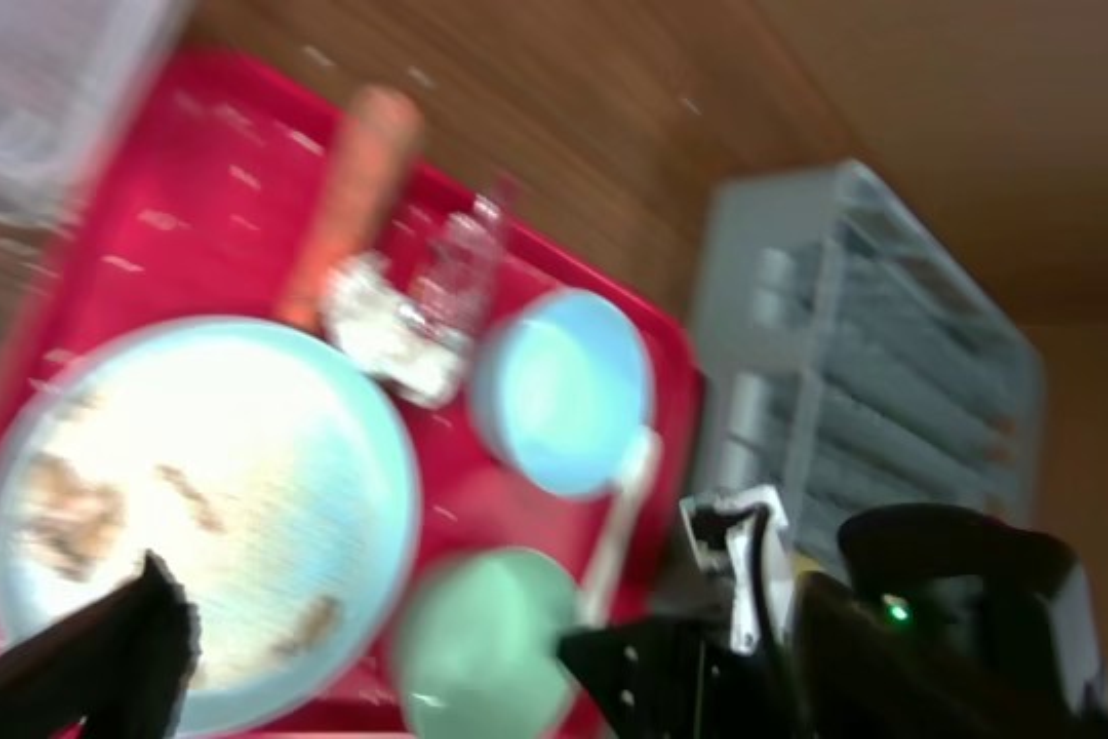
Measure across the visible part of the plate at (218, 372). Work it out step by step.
True size ≈ 19.1 cm
Opposite edges: (19, 418), (389, 609)
Size in the image = sqrt((389 - 19)^2 + (609 - 418)^2) = 416 px
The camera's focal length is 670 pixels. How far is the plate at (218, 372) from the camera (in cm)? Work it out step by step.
Distance = focal length * true size / size in the image = 670 * 19.1 / 416 = 30.8 cm
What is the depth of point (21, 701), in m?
0.064
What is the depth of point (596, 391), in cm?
43.2
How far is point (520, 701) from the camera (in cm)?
37.9
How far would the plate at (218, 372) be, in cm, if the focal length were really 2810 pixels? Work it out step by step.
Distance = focal length * true size / size in the image = 2810 * 19.1 / 416 = 129.0 cm
